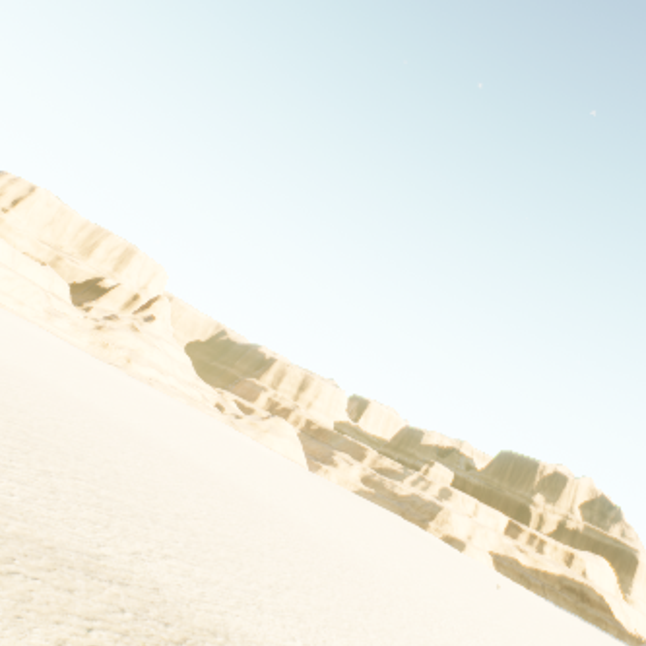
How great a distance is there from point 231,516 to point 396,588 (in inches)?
296

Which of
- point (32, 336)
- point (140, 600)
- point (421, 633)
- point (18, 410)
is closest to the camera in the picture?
point (140, 600)

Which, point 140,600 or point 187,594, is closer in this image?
point 140,600

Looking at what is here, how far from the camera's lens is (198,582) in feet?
39.5

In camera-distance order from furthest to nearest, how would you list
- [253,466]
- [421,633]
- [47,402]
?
[253,466] > [47,402] > [421,633]

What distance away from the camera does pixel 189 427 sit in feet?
183

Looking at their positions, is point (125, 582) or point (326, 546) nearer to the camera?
point (125, 582)

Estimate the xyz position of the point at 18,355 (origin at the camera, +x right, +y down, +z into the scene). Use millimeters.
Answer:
(-16094, 1450, 38257)

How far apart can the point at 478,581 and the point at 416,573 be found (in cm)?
2621

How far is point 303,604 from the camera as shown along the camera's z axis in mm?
14402

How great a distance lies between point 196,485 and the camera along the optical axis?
78.5ft

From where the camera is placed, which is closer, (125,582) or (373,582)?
(125,582)

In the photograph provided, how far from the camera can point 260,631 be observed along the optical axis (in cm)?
1106

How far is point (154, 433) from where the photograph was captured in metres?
34.9

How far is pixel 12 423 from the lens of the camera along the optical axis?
58.4 feet

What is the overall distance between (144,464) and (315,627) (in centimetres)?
1110

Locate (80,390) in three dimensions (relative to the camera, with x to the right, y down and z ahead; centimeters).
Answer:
(-1241, 332, 3695)

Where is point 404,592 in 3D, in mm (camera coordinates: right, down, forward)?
(3346, 9936, 24382)

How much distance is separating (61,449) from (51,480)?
3.95m

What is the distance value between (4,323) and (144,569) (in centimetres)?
6141

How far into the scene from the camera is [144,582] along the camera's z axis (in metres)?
10.6

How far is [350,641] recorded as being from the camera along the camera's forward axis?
43.6ft

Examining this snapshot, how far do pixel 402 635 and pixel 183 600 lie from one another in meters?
7.98
